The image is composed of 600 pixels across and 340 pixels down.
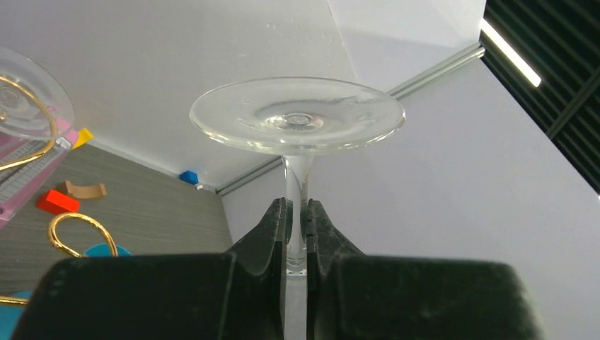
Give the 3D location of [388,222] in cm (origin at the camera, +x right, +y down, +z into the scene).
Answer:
(24.7, 14.3, 85.1)

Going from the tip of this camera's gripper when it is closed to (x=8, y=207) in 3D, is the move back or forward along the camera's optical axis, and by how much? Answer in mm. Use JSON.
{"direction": "forward", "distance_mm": 245}

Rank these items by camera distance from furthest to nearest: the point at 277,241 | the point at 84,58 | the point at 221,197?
the point at 221,197
the point at 84,58
the point at 277,241

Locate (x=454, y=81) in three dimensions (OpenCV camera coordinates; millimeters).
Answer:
(458, -265, 899)

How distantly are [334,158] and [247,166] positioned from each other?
0.949 feet

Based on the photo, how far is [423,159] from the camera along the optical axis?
0.867 meters

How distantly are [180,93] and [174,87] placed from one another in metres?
0.021

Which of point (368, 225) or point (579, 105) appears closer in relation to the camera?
point (368, 225)

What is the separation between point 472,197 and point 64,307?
89.8cm

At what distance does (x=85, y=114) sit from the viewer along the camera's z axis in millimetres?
618

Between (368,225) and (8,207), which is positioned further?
(368,225)

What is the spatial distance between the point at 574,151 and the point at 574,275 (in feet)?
8.269

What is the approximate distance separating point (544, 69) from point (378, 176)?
2.367 m

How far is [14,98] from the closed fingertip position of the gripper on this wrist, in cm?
18.6

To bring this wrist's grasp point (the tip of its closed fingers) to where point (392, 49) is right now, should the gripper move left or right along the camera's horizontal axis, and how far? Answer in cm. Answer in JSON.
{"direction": "right", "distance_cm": 24.0}

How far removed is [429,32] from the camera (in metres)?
0.777

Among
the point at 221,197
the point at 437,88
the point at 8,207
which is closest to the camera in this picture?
the point at 8,207

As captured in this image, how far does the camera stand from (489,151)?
2.654 feet

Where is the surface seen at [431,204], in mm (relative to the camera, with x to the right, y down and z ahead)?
(355, 91, 824)

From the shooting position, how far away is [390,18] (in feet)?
2.272

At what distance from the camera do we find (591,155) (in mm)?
2381

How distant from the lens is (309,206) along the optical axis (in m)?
0.135

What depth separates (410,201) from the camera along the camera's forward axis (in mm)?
847

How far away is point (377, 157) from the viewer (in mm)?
919

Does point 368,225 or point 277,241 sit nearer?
point 277,241

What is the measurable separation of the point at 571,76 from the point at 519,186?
2103 mm

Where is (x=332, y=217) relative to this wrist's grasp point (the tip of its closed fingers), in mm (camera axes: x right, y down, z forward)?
(101, 122, 765)
